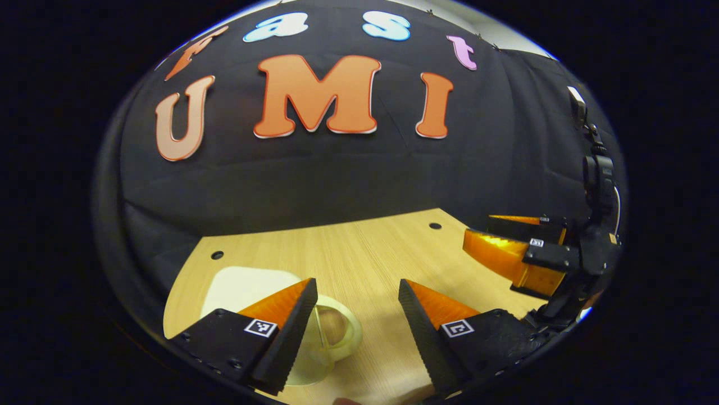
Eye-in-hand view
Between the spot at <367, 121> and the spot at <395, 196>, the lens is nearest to the spot at <367, 121>.
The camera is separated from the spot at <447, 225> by 27.8 inches.
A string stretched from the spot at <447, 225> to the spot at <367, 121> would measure 22.3 inches.
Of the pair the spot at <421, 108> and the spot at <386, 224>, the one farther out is the spot at <386, 224>.
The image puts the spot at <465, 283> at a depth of 15.8 inches.
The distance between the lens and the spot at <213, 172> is 18.0 inches.
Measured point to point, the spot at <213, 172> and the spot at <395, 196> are 27.1 inches apart.
